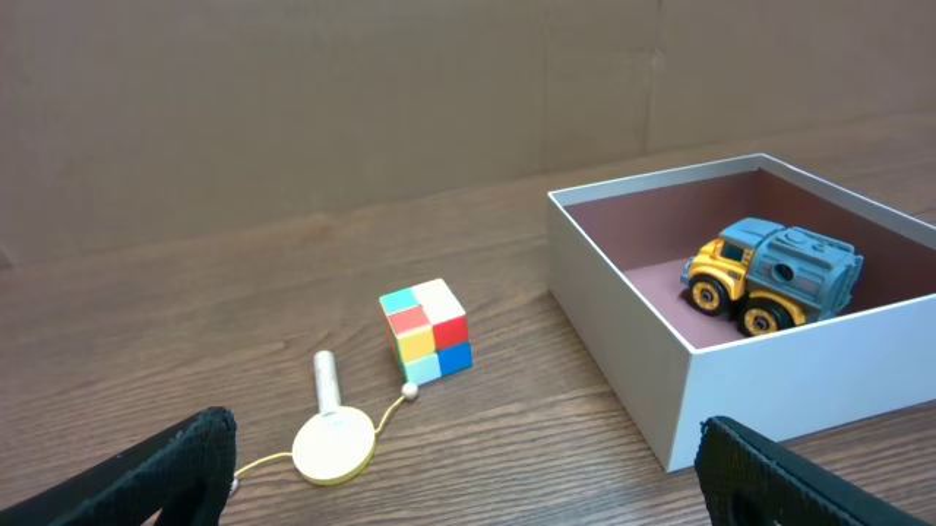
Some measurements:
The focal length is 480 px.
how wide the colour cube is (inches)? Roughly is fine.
around 2 inches
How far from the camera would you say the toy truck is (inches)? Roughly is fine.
around 12 inches
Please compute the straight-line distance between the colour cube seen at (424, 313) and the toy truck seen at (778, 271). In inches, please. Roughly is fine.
around 9 inches
